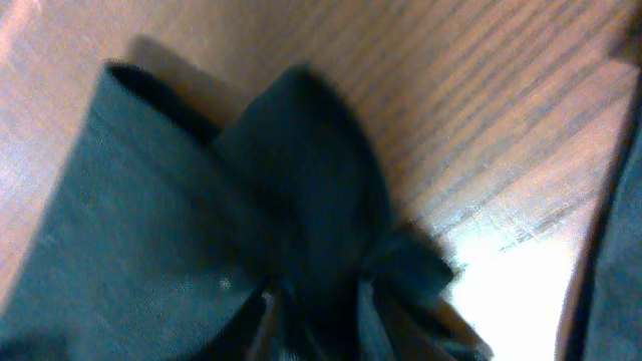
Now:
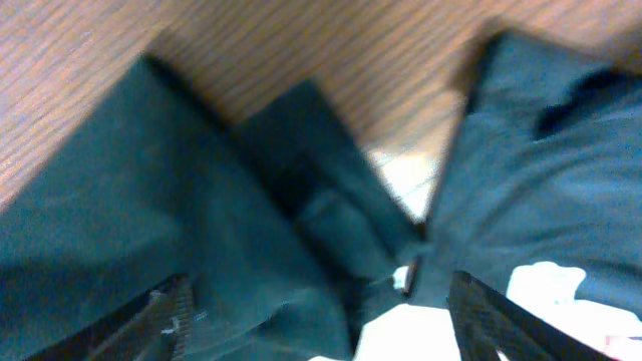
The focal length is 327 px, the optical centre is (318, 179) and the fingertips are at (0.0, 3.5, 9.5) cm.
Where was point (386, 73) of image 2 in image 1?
[509, 47]
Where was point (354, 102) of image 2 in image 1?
[461, 98]
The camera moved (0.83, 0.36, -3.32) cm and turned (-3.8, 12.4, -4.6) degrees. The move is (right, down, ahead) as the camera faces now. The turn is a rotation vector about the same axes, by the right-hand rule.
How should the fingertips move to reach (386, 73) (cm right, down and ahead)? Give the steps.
In image 1: (509, 47)
Lens distortion: small
Corrected for the turn = (509, 47) rotated by (3.8, -12.4, 4.6) degrees = (437, 48)
Shift in x = 437 − 386 = 51 px
Pixels from centre = 437 − 318 = 119 px
Depth = (focal length × move right − pixels from centre × move ahead) ÷ shift = (327 × 0.83 − 119 × (-3.32)) ÷ 51 = (271.41 − (-395.08)) ÷ 51 = 666.49 ÷ 51 = 13.1 cm
Right of the camera = (x − centre x) × depth ÷ focal length = (386 − 318) × 13.1 ÷ 327 = 2.7 cm
Down from the camera = (y − centre y) × depth ÷ focal length = (73 − 179) × 13.1 ÷ 327 = -4.2 cm
From the fingertips = (right, down, depth) − fingertips = (2.7, -4.2, 13.1) − (0.0, 3.5, 9.5) = (2.7, -7.7, 3.6) cm
Would closing now pinch that exact spot? no
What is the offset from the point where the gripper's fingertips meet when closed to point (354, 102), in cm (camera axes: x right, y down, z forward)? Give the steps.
In image 1: (461, 98)
Lens distortion: small
Corrected for the turn = (461, 98) rotated by (3.8, -12.4, 4.6) degrees = (391, 89)
Shift in x = 391 − 354 = 37 px
Pixels from centre = 391 − 318 = 73 px
Depth = (focal length × move right − pixels from centre × move ahead) ÷ shift = (327 × 0.83 − 73 × (-3.32)) ÷ 37 = (271.41 − (-242.36)) ÷ 37 = 513.77 ÷ 37 = 13.9 cm
Right of the camera = (x − centre x) × depth ÷ focal length = (354 − 318) × 13.9 ÷ 327 = 1.5 cm
Down from the camera = (y − centre y) × depth ÷ focal length = (102 − 179) × 13.9 ÷ 327 = -3.3 cm
From the fingertips = (right, down, depth) − fingertips = (1.5, -3.3, 13.9) − (0.0, 3.5, 9.5) = (1.5, -6.8, 4.4) cm
Would closing now pinch that exact spot? no
